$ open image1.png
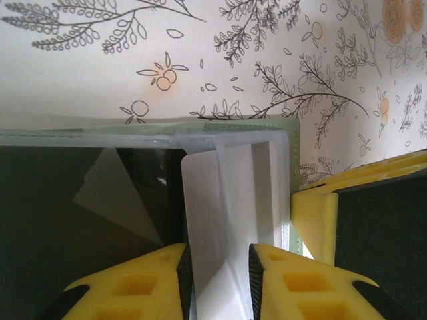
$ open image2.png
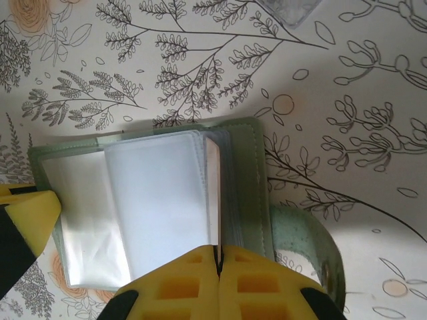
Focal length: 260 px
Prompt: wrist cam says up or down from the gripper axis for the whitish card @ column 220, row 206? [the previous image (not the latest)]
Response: Up.

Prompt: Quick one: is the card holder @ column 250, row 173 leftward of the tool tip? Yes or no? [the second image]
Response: No.

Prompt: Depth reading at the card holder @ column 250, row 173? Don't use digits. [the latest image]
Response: Twelve centimetres.

